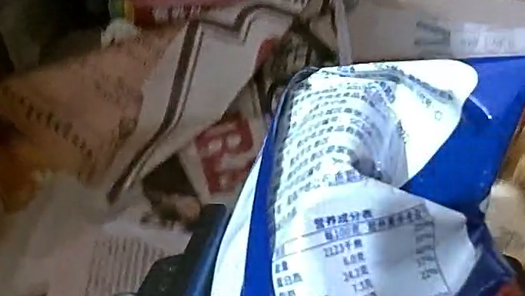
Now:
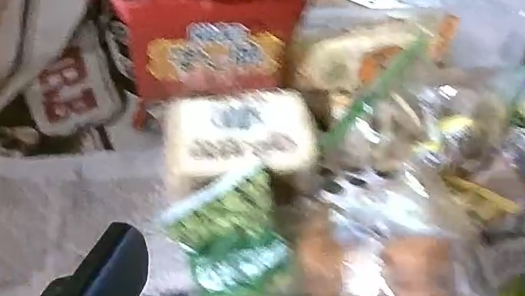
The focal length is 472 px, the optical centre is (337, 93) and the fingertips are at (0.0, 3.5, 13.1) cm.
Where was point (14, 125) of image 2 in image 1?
[171, 192]
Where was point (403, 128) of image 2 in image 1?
out of view
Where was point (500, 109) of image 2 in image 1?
out of view
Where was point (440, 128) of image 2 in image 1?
out of view
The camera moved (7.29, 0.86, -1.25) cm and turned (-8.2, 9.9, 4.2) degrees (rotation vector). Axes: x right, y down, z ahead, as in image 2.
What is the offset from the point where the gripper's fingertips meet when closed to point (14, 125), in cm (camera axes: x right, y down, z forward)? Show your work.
Same point in image 1: (171, 192)
Lens distortion: too large to triangulate
Depth by eye ≈ 24.9 cm
Right of the camera ≈ -20.7 cm
Down from the camera ≈ 2.0 cm
Offset = (right, down, depth) - fingertips = (-20.7, 2.0, 24.9) - (0.0, 3.5, 13.1) = (-20.7, -1.5, 11.8) cm
Would closing now pinch that exact spot? no
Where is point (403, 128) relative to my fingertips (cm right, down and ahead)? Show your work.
Same point in image 1: out of view, so can't triangulate
Depth by eye ≈ 21.8 cm
Right of the camera = (x - centre x) × depth / focal length = (403 - 337) × 21.8 / 472 = 3.0 cm
Down from the camera = (y - centre y) × depth / focal length = (128 - 93) × 21.8 / 472 = 1.6 cm
Offset = (right, down, depth) - fingertips = (3.0, 1.6, 21.8) - (0.0, 3.5, 13.1) = (3.0, -1.9, 8.7) cm
Would closing now pinch that exact spot? no
